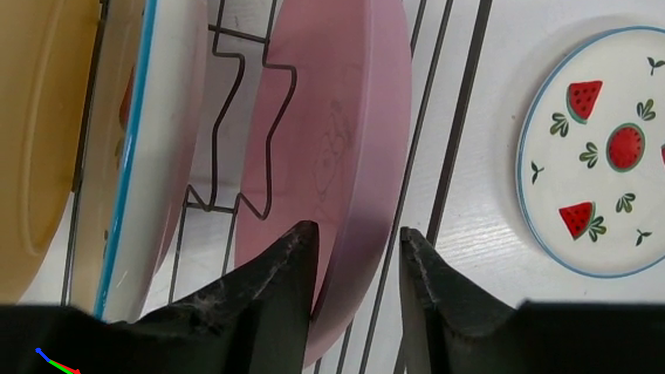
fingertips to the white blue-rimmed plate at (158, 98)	0.071 meters
